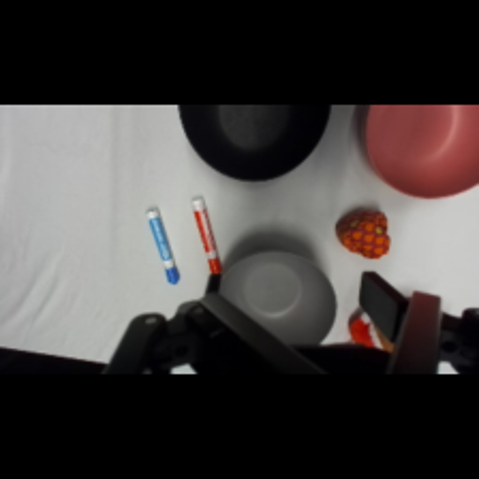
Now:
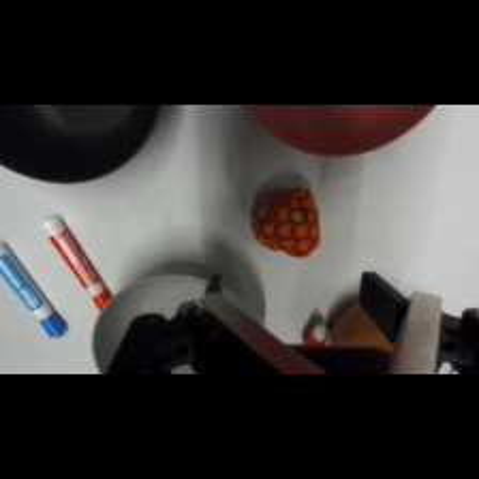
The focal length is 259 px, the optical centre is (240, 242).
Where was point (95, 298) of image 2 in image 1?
[210, 260]
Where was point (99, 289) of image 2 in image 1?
[214, 255]
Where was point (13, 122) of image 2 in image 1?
[204, 134]
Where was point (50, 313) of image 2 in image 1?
[172, 265]
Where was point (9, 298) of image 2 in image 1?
[145, 249]
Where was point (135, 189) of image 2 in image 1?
[261, 190]
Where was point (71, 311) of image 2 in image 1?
[186, 267]
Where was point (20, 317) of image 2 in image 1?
[148, 264]
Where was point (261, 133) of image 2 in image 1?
[358, 170]
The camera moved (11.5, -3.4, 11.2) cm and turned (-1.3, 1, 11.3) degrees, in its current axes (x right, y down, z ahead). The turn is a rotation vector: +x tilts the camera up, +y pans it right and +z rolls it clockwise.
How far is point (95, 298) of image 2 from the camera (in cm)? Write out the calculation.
In image 1: (210, 260)
Lens distortion: small
Without the rotation = (210, 260) rotated by (1.3, -1, -11.3) degrees = (209, 260)
Disparity in x = 209 − 95 = 114 px
Pixels from centre = 209 − 240 = -31 px
Depth = (focal length × move right − pixels from centre × move ahead) / disparity = (259 × 11.5 − (-31) × 11.2) / 114 = (2978.5 − (-347.2)) / 114 = 3325.7 / 114 = 29.2 cm
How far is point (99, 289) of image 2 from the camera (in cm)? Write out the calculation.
In image 1: (214, 255)
Lens distortion: small
Without the rotation = (214, 255) rotated by (1.3, -1, -11.3) degrees = (212, 254)
Disparity in x = 212 − 99 = 113 px
Pixels from centre = 212 − 240 = -28 px
Depth = (focal length × move right − pixels from centre × move ahead) / disparity = (259 × 11.5 − (-28) × 11.2) / 113 = (2978.5 − (-313.6)) / 113 = 3292.1 / 113 = 29.1 cm
